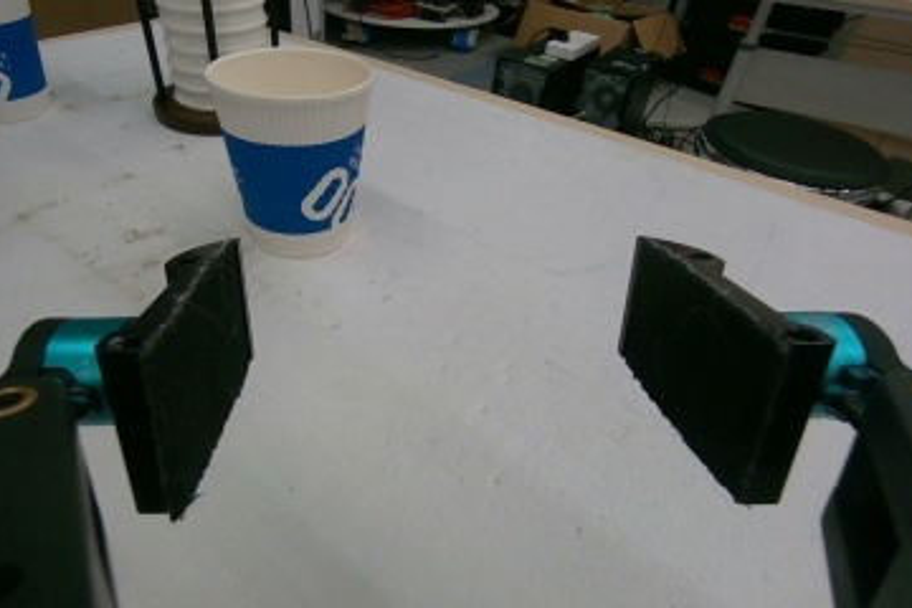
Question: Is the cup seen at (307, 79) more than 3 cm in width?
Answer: yes

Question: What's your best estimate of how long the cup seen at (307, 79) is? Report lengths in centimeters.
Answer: 10.9

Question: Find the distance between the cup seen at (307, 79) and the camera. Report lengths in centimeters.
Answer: 29.5

